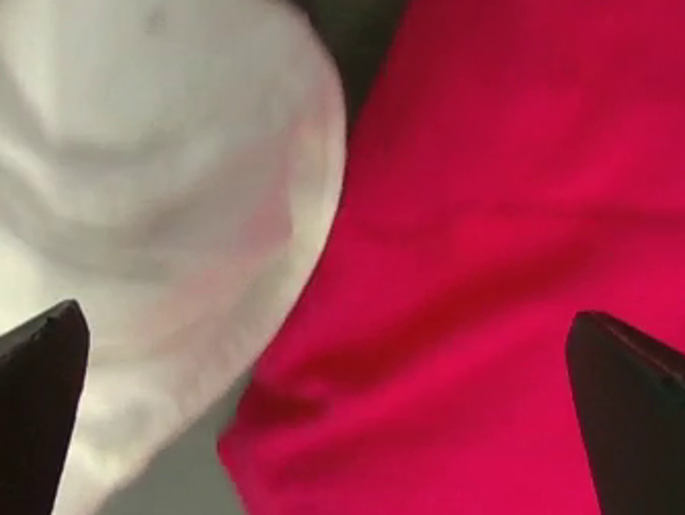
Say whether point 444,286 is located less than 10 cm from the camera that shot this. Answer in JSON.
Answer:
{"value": false}
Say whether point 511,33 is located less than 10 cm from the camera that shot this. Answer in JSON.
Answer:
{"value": false}
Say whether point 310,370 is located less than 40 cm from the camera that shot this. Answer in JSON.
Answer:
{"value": true}
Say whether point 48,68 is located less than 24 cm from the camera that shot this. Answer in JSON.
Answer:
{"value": true}
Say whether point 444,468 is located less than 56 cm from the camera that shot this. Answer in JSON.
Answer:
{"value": true}
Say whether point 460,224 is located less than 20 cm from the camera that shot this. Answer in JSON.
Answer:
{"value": false}
